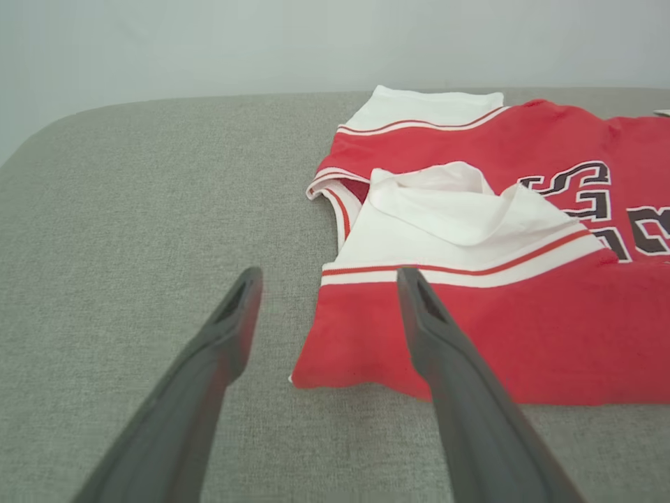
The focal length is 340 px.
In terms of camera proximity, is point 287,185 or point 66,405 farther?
point 287,185

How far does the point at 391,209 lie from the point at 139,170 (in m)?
0.208

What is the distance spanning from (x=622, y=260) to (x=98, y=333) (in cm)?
29.9

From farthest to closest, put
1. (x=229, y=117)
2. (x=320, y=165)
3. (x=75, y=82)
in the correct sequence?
(x=75, y=82) → (x=229, y=117) → (x=320, y=165)

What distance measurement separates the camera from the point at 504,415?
6.2cm

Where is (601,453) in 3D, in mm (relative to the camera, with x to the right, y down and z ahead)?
(122, 93, 156)

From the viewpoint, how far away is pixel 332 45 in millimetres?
461

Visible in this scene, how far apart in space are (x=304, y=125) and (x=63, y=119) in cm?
29.1

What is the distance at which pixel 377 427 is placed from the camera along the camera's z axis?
0.526 ft

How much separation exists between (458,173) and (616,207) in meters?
0.106

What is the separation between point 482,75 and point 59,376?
596mm

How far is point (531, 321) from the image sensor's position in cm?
17.8

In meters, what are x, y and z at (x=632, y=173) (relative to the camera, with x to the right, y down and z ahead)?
(0.223, -0.058, 0.252)

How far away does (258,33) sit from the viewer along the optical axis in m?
0.444

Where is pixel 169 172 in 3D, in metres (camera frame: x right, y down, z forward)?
(-0.133, -0.063, 0.267)

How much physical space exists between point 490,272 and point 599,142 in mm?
156

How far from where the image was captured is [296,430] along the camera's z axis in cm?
15.9

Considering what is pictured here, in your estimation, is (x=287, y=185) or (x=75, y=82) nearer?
(x=287, y=185)

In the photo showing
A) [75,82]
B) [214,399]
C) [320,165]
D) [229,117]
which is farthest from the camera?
[75,82]

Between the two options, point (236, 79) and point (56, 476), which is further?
point (236, 79)

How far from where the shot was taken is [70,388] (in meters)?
0.170

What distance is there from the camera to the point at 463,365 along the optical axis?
2.85 inches

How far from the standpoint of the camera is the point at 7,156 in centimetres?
56.0
